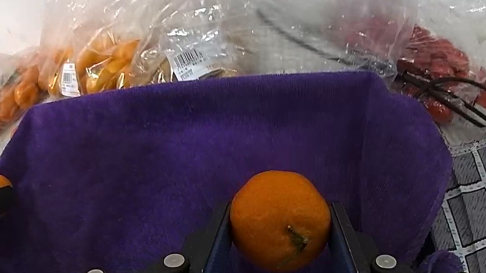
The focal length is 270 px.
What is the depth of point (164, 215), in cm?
15.3
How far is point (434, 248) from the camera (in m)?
0.103
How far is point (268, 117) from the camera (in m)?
0.183
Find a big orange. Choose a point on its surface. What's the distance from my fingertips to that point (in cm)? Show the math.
Where the fingertips would meet: pixel (282, 215), depth ≈ 12.9 cm
Big orange: pixel (280, 219), depth ≈ 9.6 cm
Forward = object depth - fingertip depth = 9.6 - 12.9 = -3.3 cm
Right of the fingertips ≈ -0.1 cm
Down from the fingertips ≈ -0.8 cm
Distance = √(forward² + right² + down²) = √((-3.3)² + (-0.1)² + (-0.8)²) = 3.4 cm
